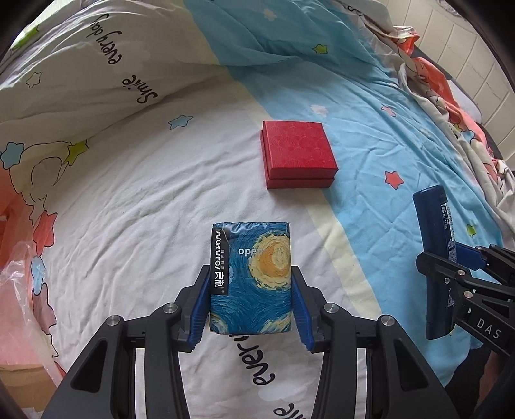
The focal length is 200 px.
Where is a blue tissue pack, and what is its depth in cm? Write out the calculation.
Location: (251, 264)
Edge pixels: (210, 278), (290, 278)
Size in the image = 290 - 210 = 80 px
Real size ~ 4.3 cm
Depth = focal length * real size / size in the image = 200 * 4.3 / 80 = 10.8 cm
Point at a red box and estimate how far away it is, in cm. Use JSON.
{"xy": [297, 149], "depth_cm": 17.9}
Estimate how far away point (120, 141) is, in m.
0.232
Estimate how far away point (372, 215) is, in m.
0.189
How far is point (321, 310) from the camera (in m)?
0.076
